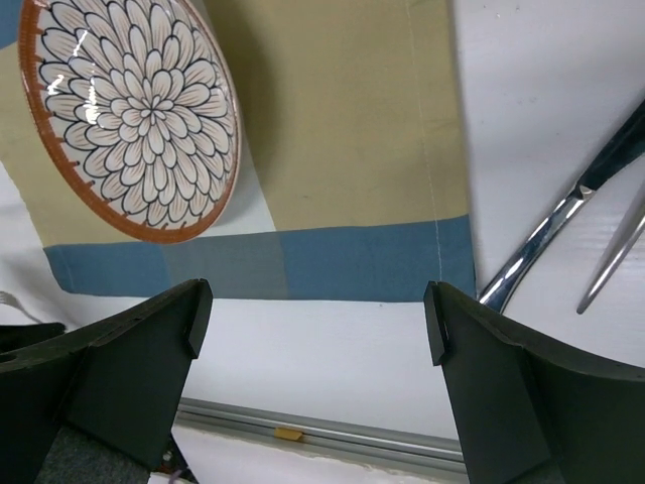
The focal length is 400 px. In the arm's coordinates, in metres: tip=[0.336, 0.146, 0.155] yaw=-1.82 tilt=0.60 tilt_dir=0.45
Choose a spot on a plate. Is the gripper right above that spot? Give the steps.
Plate: at (128, 86)
Where the gripper would land: (407, 191)
Error right in the picture ≈ -0.223 m
Error up in the picture ≈ 0.062 m
Picture right, in the arm's axes = (cos(yaw), sin(yaw)) = (cos(-1.82), sin(-1.82)) = (-0.247, -0.969)
Picture up, in the arm's axes = (-sin(yaw), cos(yaw)) = (0.969, -0.247)
Move = error right * picture right + error up * picture up = -0.223 * (-0.247, -0.969) + 0.062 * (0.969, -0.247) = (0.115, 0.201) m
Goal = tip + move = (0.336, 0.146) + (0.115, 0.201) = (0.451, 0.347) m
Length of the move = sqrt(0.115^2 + 0.201^2) = 0.232 m
Lined up (within 0.02 m)? 0.232 >= 0.02, so no
